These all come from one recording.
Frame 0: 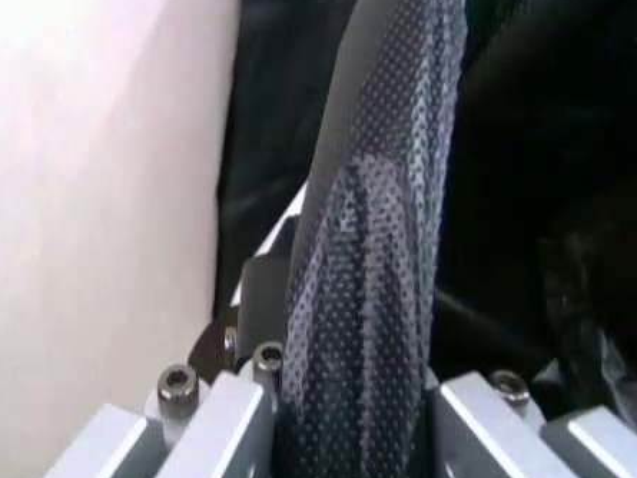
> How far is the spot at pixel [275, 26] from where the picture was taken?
Roughly 28.5cm.
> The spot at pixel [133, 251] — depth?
Around 37.3cm.
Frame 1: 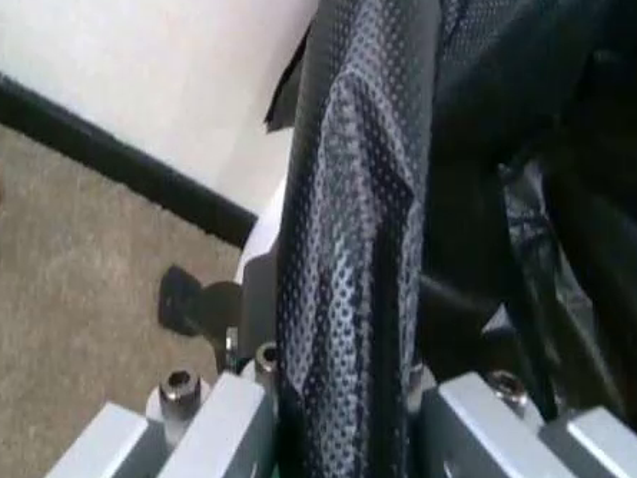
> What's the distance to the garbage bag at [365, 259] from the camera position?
8.4cm, roughly.
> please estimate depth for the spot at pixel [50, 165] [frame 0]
Roughly 32.7cm.
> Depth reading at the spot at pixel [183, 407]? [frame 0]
The depth is 8.7cm.
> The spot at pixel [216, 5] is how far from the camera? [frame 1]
38.8cm, roughly.
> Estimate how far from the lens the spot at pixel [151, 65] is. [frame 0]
32.7cm, roughly.
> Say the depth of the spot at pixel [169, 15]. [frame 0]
Maybe 32.0cm.
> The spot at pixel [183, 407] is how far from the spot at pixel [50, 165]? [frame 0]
About 30.4cm.
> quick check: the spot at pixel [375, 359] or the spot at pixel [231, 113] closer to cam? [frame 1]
Going with the spot at pixel [375, 359].
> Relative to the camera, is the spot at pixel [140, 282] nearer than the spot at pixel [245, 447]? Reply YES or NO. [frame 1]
NO
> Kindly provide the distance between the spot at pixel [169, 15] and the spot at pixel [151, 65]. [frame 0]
Roughly 3.0cm in a straight line.
